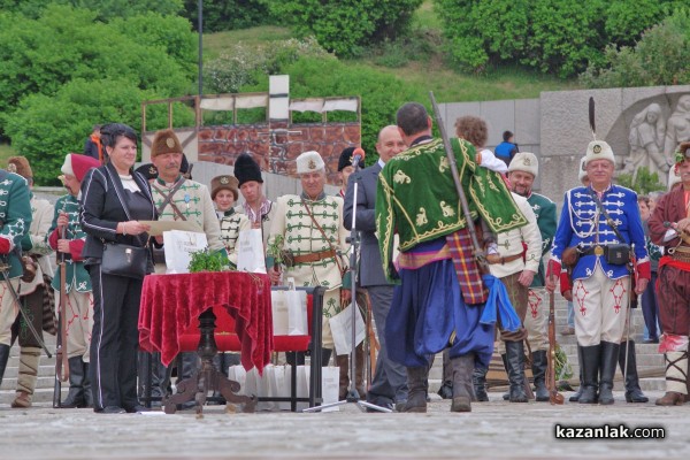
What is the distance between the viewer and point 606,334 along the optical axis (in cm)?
1366

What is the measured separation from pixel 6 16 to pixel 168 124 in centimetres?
1699

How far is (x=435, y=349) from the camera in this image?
10.4 meters

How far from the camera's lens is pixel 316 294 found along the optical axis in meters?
12.4

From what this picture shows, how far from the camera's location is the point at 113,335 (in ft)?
38.0

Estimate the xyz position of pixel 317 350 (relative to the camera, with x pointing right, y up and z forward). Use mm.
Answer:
(-193, -859, 12273)

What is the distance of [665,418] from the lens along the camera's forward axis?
9.75 meters

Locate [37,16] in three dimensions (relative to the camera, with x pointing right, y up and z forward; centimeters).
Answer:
(-1123, 778, 6262)

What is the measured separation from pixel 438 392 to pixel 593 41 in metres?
55.4

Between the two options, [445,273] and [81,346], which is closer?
[445,273]

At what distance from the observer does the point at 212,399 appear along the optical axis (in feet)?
39.5

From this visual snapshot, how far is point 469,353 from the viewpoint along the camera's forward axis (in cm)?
1041

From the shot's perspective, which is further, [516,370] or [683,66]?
[683,66]

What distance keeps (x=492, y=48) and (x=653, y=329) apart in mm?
49711

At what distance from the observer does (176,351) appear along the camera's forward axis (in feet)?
36.3

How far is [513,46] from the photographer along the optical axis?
68.1m

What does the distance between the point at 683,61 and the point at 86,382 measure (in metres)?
34.0

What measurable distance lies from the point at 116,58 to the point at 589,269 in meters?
39.0

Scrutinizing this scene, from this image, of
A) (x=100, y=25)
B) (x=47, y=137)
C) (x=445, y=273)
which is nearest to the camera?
(x=445, y=273)

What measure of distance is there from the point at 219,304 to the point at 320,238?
106 inches

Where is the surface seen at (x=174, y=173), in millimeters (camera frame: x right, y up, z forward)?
(-1290, 430, 12961)

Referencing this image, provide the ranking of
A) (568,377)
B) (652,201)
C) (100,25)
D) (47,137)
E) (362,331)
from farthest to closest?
(100,25) → (47,137) → (652,201) → (568,377) → (362,331)

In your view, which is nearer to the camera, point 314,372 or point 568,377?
point 314,372
